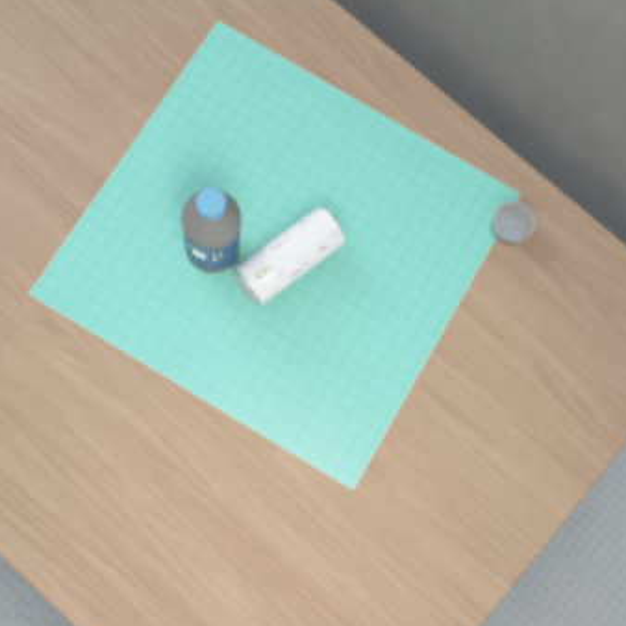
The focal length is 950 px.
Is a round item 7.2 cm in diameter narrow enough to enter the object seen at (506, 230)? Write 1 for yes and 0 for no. 0
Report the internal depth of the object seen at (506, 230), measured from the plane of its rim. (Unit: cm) 2.4
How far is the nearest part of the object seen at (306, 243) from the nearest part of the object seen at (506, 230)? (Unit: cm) 18.2
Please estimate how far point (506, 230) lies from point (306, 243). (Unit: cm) 25.9
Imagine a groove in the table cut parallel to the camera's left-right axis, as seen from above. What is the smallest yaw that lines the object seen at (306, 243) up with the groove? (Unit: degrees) 39
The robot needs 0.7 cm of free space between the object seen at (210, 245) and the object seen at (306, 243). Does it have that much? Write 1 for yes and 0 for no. 1
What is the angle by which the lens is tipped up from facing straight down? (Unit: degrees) 15
